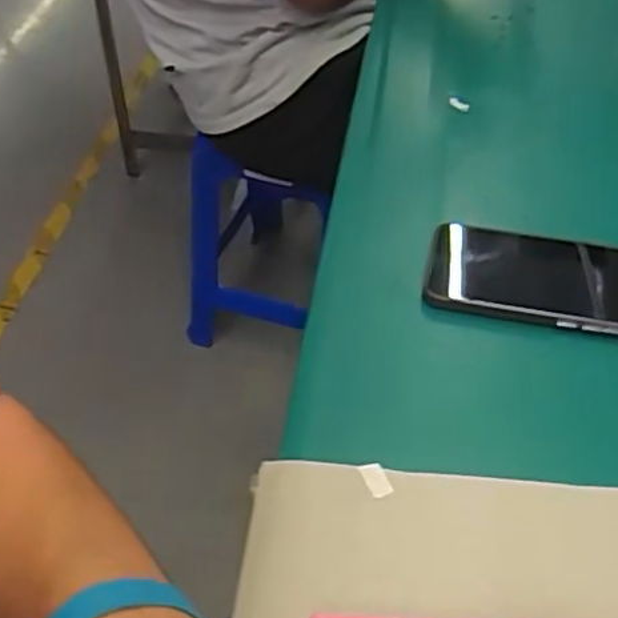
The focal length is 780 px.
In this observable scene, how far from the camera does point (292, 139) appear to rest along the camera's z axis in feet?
3.406

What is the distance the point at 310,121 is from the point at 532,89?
1.172 feet

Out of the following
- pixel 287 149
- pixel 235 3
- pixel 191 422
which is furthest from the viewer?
pixel 191 422

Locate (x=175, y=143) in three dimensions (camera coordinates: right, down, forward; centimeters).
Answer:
(-28.6, -35.8, 174.2)

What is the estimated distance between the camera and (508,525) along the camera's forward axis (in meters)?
0.405

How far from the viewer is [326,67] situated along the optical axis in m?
0.989

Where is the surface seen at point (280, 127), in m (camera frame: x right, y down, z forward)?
(-0.035, -0.234, 1.029)

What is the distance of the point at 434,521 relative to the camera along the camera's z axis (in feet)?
1.342

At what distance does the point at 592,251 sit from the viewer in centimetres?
54.0

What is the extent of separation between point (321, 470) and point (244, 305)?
37.67 inches

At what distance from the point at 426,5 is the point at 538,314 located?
0.461 meters

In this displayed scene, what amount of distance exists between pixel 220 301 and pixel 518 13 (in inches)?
28.40

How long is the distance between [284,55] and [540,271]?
1.909ft

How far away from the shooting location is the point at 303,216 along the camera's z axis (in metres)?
1.641

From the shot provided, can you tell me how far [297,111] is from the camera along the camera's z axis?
3.315ft

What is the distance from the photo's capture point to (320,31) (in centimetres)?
96.8

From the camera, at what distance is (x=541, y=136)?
66.8 centimetres

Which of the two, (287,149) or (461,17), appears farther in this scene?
(287,149)

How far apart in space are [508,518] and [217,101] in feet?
2.525

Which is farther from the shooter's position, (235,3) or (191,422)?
(191,422)

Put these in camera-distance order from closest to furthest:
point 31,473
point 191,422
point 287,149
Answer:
point 31,473 → point 287,149 → point 191,422

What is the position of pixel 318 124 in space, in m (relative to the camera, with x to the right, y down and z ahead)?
(0.014, -0.235, 1.012)

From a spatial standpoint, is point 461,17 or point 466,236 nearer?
point 466,236
